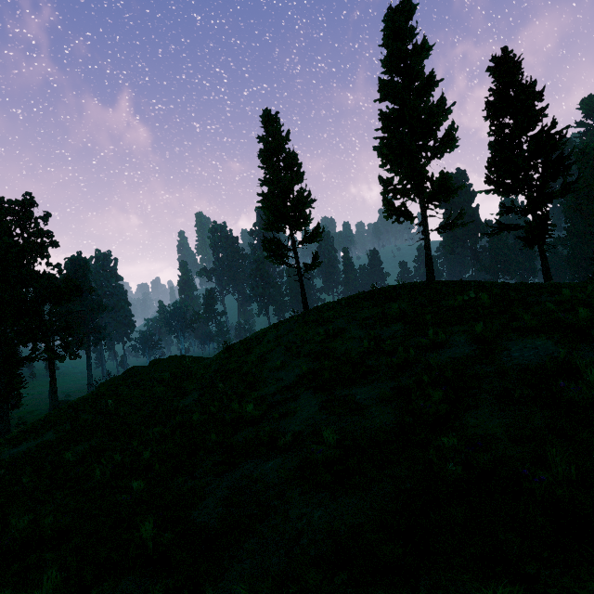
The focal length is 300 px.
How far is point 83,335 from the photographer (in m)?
67.4

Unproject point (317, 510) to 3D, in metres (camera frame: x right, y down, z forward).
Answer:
(0.24, 2.44, 3.39)

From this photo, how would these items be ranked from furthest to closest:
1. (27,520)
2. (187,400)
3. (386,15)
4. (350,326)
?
(386,15), (187,400), (350,326), (27,520)

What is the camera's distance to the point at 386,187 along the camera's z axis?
17750mm

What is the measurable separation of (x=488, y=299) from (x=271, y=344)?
11215mm

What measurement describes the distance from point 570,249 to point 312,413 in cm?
10239

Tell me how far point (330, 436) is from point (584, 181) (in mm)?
101776

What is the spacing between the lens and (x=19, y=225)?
35.4m

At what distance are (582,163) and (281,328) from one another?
3735 inches

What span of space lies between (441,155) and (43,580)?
21.1m

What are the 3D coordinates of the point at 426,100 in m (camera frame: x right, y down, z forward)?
(7.94, -12.04, 18.22)

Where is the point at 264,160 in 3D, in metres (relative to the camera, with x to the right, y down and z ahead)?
(-2.56, -10.63, 23.06)

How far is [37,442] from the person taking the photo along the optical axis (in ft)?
41.2

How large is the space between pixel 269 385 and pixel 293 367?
136 centimetres

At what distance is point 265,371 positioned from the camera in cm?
1452

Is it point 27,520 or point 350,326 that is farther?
point 350,326

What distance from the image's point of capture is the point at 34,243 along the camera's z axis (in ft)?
114

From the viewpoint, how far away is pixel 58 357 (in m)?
32.7

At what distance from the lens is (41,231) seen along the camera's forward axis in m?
35.8

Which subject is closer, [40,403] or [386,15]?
[386,15]

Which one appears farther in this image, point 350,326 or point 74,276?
point 74,276

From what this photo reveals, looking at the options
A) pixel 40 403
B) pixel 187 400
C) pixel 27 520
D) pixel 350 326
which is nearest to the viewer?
pixel 27 520

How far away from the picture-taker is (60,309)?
69375 millimetres
